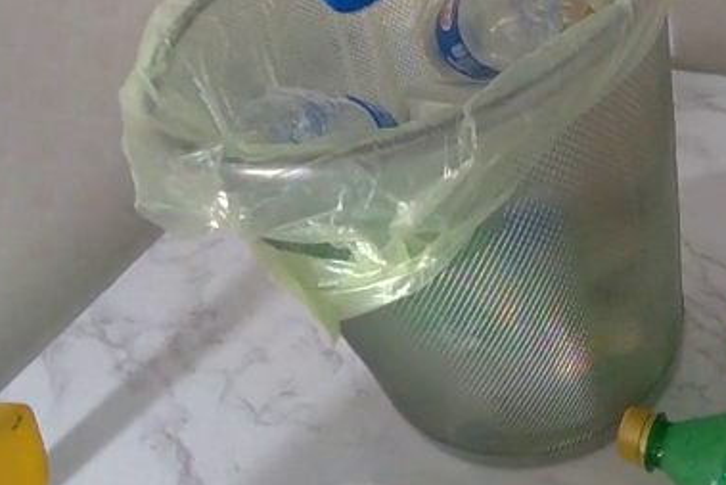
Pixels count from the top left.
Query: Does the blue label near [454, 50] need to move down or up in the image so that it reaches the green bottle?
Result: down
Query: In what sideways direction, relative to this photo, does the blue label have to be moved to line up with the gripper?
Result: left
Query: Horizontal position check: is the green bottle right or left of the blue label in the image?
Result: right
